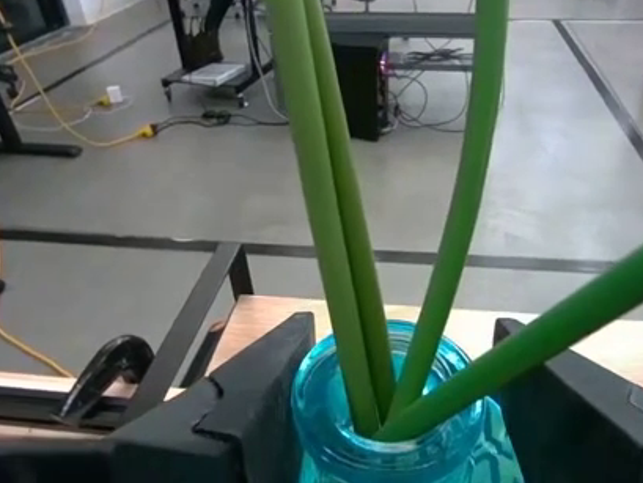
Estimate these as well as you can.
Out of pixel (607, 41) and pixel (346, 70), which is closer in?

pixel (346, 70)

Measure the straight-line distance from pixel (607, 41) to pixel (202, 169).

roughly 10.6 feet

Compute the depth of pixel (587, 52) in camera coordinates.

roughly 11.6 feet

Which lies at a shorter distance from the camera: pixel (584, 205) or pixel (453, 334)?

pixel (453, 334)

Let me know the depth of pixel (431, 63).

roughly 8.6 feet

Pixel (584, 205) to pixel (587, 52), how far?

roughly 6.9 feet

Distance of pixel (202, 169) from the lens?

roughly 8.6 feet

